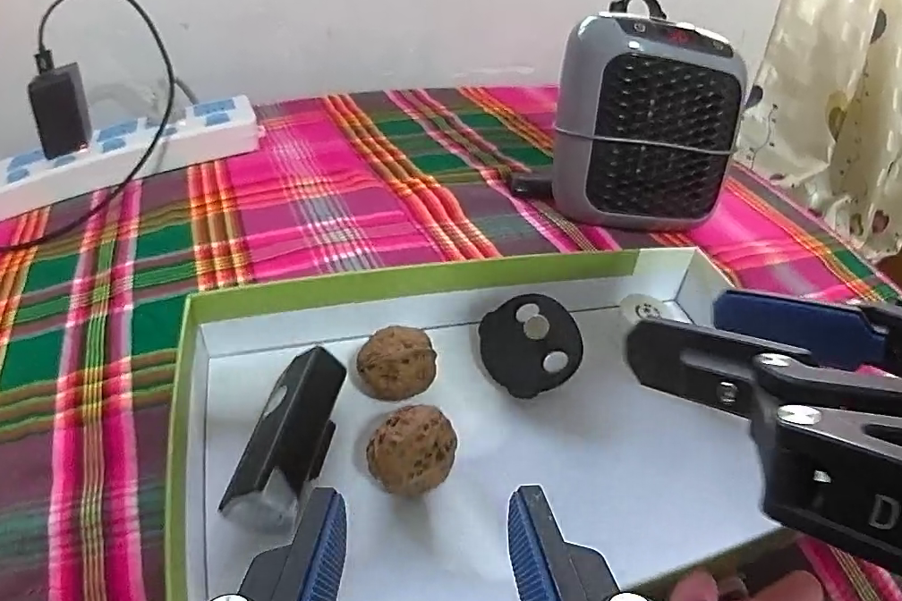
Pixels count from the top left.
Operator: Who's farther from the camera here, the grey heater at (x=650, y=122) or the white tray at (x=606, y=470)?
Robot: grey heater
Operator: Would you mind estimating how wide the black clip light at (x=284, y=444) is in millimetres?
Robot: 25
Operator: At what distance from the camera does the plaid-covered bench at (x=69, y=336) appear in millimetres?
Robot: 231
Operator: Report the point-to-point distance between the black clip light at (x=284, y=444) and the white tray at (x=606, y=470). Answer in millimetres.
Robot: 117
